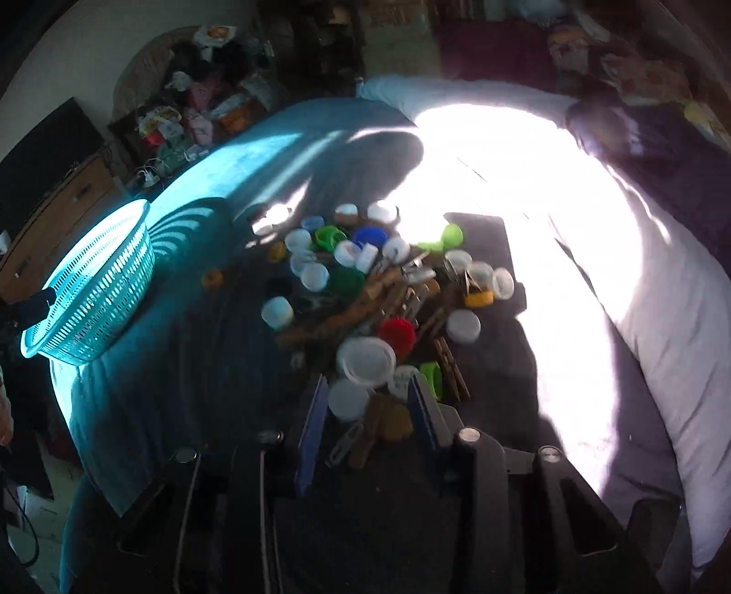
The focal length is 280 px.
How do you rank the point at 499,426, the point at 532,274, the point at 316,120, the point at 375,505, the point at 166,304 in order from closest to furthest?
the point at 375,505
the point at 499,426
the point at 532,274
the point at 166,304
the point at 316,120

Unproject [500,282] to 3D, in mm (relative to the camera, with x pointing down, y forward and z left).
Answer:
(-27, 255, -136)

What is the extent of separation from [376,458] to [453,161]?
1.598 ft

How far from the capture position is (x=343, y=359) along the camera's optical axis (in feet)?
0.694

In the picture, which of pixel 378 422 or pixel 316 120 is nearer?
pixel 378 422

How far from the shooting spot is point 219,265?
1.167 feet

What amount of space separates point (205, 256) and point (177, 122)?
150.1 cm

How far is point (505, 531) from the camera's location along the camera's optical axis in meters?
0.041

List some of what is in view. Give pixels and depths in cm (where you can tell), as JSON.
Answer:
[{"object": "large white lid", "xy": [366, 361], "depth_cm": 20.9}, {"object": "wooden dresser", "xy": [60, 201]}, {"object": "small white cap", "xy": [348, 400], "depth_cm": 20.3}]

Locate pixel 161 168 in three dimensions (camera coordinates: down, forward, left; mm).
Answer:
(-778, 1105, 1114)

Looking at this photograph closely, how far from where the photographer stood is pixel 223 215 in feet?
1.497

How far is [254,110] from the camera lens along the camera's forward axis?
4.548ft

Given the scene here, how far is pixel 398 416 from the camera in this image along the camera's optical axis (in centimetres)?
19.7

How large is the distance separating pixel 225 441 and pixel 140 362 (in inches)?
7.02

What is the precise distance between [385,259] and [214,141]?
1654 mm

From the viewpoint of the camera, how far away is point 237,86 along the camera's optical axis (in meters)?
1.310

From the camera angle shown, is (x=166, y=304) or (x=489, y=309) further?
(x=166, y=304)

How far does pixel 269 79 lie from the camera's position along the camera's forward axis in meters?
1.423
